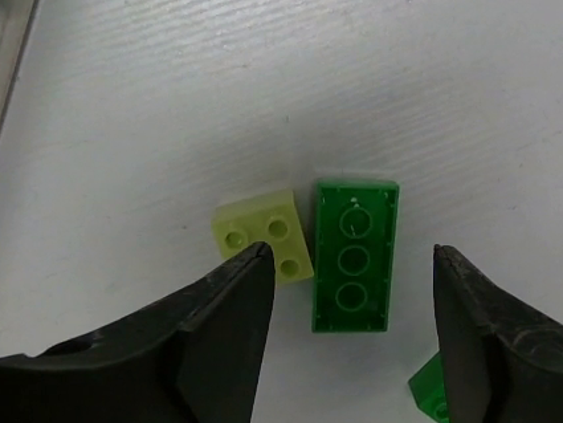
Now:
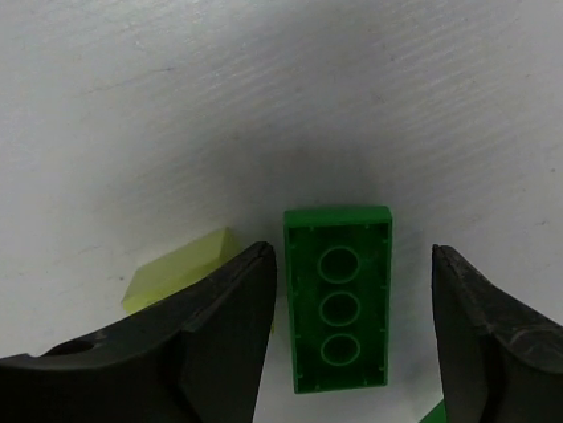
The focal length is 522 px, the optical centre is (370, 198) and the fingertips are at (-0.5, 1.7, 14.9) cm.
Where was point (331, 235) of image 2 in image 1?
[352, 197]
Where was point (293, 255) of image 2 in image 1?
[322, 210]
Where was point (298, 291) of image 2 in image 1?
[323, 240]
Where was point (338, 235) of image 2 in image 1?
[357, 197]
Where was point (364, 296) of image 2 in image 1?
[373, 251]
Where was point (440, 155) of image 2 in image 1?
[436, 147]
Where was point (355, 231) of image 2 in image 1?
[370, 195]
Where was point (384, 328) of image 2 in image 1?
[387, 279]
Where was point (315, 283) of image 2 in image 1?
[337, 236]
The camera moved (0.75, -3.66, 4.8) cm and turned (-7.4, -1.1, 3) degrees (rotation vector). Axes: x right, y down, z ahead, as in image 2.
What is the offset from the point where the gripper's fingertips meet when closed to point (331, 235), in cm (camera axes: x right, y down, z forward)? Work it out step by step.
Match in image 1: (352, 197)
Lens distortion: small
Corrected for the turn = (352, 197) rotated by (7.4, 1.1, -3) degrees = (360, 130)
Shift in y = 130 - 235 = -105 px
Pixels from centre = 130 - 198 = -68 px
Depth = (focal length * move down - pixels from centre * move ahead) / shift = (522 * (-3.66) - (-68) * 4.8) / (-105) = (-1910.52 - (-326.4)) / (-105) = -1584.12 / (-105) = 15.1 cm
Right of the camera = (x - centre x) * depth / focal length = (331 - 370) * 15.1 / 522 = -1.1 cm
Down from the camera = (y - centre y) * depth / focal length = (235 - 198) * 15.1 / 522 = 1.1 cm
From the fingertips = (right, down, depth) - fingertips = (-1.1, 1.1, 15.1) - (-0.5, 1.7, 14.9) = (-0.6, -0.6, 0.2) cm
If I closed now, would that point be between the fingertips? maybe
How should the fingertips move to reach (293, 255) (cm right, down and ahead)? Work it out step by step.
Match in image 1: (322, 210)
Lens distortion: small
Corrected for the turn = (322, 210) rotated by (7.4, 1.1, -3) degrees = (331, 145)
Shift in y = 145 - 255 = -110 px
Pixels from centre = 145 - 198 = -53 px
Depth = (focal length * move down - pixels from centre * move ahead) / shift = (522 * (-3.66) - (-53) * 4.8) / (-110) = (-1910.52 - (-254.4)) / (-110) = -1656.12 / (-110) = 15.1 cm
Right of the camera = (x - centre x) * depth / focal length = (293 - 370) * 15.1 / 522 = -2.2 cm
Down from the camera = (y - centre y) * depth / focal length = (255 - 198) * 15.1 / 522 = 1.6 cm
From the fingertips = (right, down, depth) - fingertips = (-2.2, 1.6, 15.1) - (-0.5, 1.7, 14.9) = (-1.7, -0.1, 0.2) cm
If I closed now, would that point be between the fingertips? yes
